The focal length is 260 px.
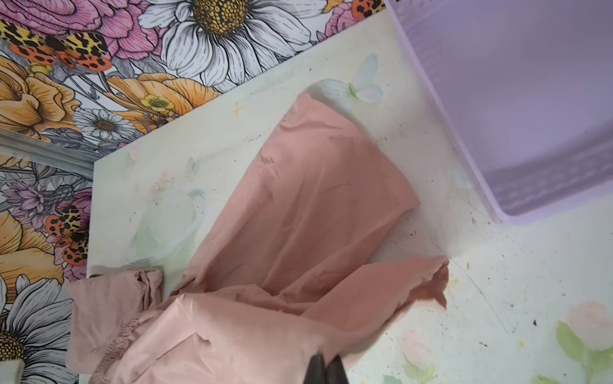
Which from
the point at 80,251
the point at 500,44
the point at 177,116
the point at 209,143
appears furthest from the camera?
the point at 80,251

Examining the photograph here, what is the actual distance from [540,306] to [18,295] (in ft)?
3.26

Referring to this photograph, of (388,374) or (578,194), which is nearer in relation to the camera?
(578,194)

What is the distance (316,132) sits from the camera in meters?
0.45

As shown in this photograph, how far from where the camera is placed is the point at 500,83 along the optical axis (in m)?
0.34

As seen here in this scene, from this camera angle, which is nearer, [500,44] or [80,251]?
[500,44]

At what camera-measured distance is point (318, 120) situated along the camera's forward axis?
45.2cm

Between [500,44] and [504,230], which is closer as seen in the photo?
[504,230]

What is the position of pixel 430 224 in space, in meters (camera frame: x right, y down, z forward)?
(0.169, 0.043, 0.347)

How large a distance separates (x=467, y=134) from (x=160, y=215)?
2.044 feet

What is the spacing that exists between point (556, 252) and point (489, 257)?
0.219 feet

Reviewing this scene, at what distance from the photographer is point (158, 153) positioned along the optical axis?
67.7cm

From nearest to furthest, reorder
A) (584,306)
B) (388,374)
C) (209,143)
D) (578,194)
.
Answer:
(578,194) < (584,306) < (388,374) < (209,143)

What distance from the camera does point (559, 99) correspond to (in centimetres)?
30.9

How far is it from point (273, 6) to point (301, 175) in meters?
0.26

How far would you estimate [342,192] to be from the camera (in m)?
0.41

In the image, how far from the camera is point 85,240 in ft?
2.55

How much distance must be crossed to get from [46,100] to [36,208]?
273 millimetres

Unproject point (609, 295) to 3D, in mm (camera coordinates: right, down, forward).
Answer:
(318, 101, 247)

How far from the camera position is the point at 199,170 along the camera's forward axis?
1.943ft

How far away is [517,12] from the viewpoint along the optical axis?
355 mm

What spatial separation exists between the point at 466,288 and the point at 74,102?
32.03 inches

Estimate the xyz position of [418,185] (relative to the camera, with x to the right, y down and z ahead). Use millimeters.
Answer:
(160, -7, 366)
